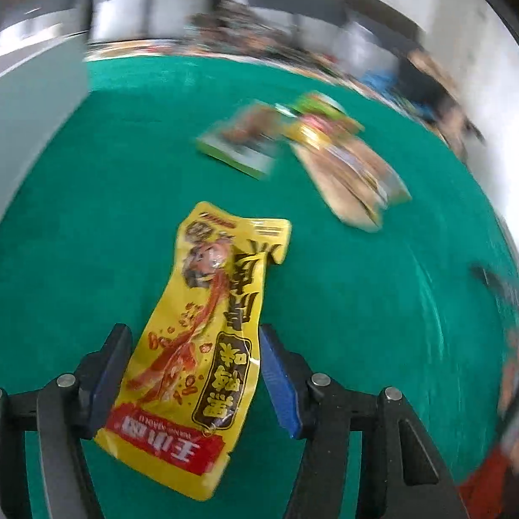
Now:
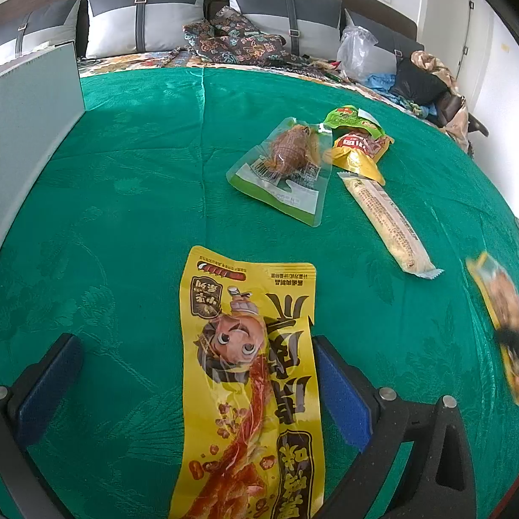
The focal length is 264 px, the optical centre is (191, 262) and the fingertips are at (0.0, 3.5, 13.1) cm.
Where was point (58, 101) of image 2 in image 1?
[66, 84]
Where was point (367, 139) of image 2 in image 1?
[329, 121]
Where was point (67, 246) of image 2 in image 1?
[70, 187]
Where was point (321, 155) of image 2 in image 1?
[281, 130]
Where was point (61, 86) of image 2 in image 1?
[68, 72]
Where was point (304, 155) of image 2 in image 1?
[260, 128]
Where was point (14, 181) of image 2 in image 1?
[28, 144]
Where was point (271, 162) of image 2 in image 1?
[231, 132]
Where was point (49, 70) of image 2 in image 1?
[58, 60]
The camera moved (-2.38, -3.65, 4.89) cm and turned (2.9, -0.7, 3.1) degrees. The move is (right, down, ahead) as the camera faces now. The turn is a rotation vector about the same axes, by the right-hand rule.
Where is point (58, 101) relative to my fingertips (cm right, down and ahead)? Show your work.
Match in image 1: (66, 84)
Lens distortion: too large to triangulate
Estimated depth ~ 20.5 cm
Right of the camera ~ -13.4 cm
Down from the camera ~ -16.3 cm
From the fingertips = (right, down, depth) - fingertips = (-13.4, -16.3, 20.5) - (0.0, 3.5, 13.1) = (-13.4, -19.8, 7.4) cm
If I closed now, would that point be between the fingertips? no
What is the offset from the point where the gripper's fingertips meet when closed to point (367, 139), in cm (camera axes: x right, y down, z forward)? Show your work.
Match in image 1: (329, 121)
Lens distortion: too large to triangulate
Estimated depth ~ 20.0 cm
Right of the camera ~ 17.7 cm
Down from the camera ~ -12.4 cm
From the fingertips = (right, down, depth) - fingertips = (17.7, -12.4, 20.0) - (0.0, 3.5, 13.1) = (17.7, -15.9, 6.9) cm
If I closed now, would that point be between the fingertips? no
